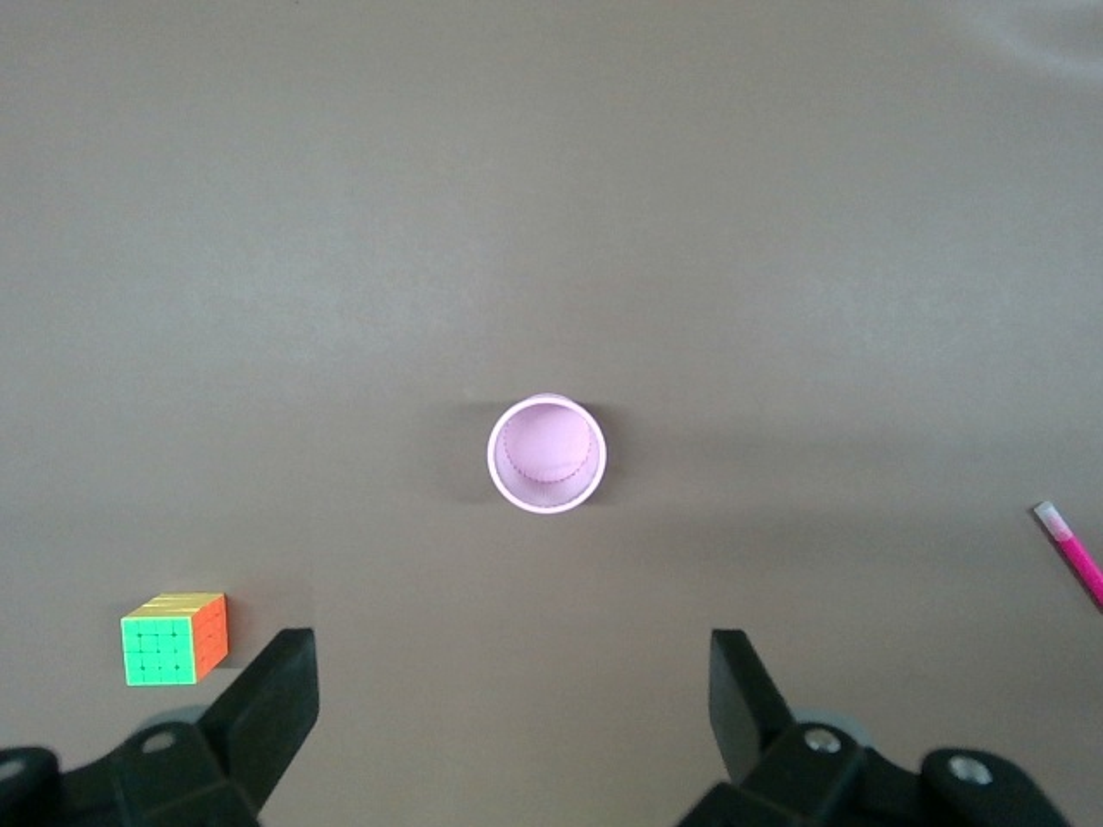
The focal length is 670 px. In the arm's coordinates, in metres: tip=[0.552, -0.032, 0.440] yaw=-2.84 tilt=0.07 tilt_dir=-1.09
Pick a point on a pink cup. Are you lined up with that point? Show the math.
Pink cup: at (545, 452)
Going straight down, the gripper lands at: (552, 479)
Offset right in the image ≈ -0.006 m
Offset up in the image ≈ 0.025 m
Image right, in the arm's axes = (cos(yaw), sin(yaw)) = (cos(-2.84), sin(-2.84)) = (-0.955, -0.297)
Image up, in the arm's axes = (-sin(yaw), cos(yaw)) = (0.297, -0.955)
Move = offset right × image right + offset up × image up = -0.006 × (-0.955, -0.297) + 0.025 × (0.297, -0.955) = (0.013, -0.022) m
Goal = tip + move = (0.552, -0.032) + (0.013, -0.022) = (0.565, -0.054) m
Distance to move = √(0.013² + (-0.022)²) = 0.026 m
Lined up (within 0.02 m)? 0.026 ≥ 0.02, so no
